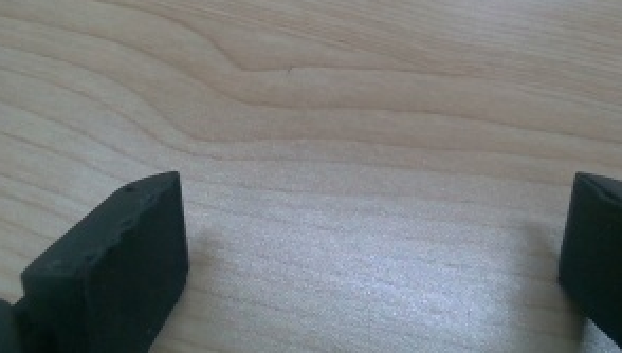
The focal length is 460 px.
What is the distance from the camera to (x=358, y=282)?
10.3cm

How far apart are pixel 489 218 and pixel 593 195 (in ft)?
0.11

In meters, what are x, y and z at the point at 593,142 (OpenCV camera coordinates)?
(0.074, -0.009, 0.116)

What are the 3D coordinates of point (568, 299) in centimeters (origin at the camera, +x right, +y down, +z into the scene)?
(5.7, 2.7, 9.9)

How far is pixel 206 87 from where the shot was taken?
0.424ft

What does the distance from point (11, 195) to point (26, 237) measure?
1.3 centimetres

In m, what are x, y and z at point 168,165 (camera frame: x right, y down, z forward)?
(-0.036, -0.003, 0.118)

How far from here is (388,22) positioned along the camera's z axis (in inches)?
5.42

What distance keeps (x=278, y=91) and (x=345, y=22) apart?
1.27 inches

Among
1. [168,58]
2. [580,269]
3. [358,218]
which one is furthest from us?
[168,58]

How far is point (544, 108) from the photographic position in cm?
12.2

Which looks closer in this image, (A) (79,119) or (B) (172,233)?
(B) (172,233)

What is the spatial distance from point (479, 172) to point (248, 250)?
6.0 cm

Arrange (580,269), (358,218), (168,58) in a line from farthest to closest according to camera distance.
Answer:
(168,58)
(358,218)
(580,269)

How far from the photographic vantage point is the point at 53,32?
14.1 cm

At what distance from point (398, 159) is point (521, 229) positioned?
0.111 feet

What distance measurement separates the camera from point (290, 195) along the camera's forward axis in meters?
0.11

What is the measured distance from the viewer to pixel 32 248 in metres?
0.11

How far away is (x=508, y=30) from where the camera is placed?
0.441 feet

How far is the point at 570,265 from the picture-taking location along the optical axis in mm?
89

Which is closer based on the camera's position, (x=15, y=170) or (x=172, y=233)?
(x=172, y=233)

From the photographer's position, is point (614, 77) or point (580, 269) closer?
point (580, 269)

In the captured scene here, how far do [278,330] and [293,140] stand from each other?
0.05m
